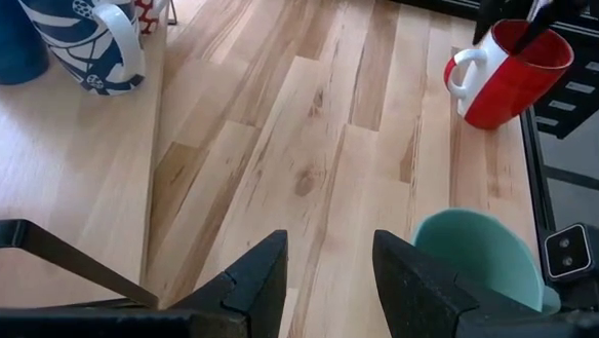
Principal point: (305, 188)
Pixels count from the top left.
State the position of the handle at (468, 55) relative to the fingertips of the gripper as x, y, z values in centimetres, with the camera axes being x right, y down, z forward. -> (16.9, -16.3, 25.2)
